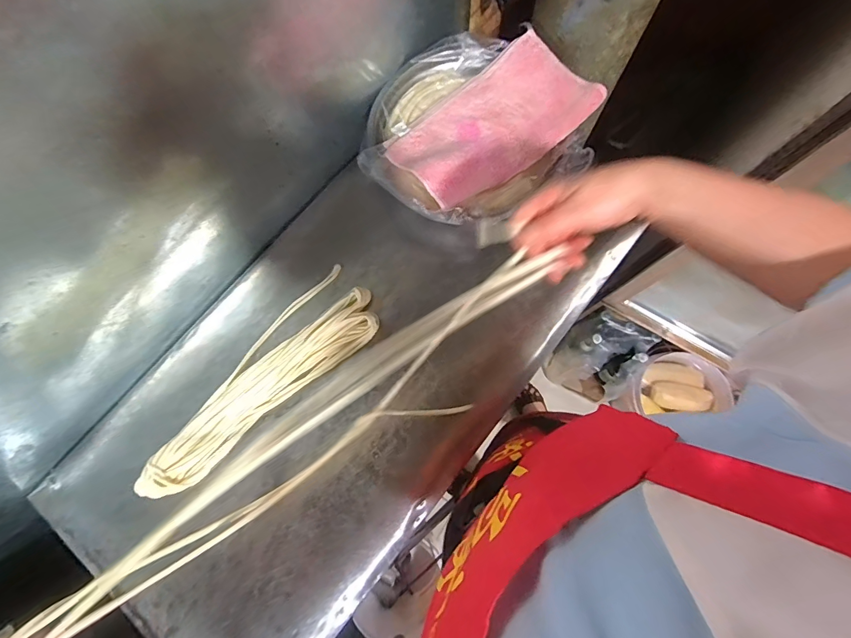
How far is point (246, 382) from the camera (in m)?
0.490
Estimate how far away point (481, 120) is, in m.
0.494
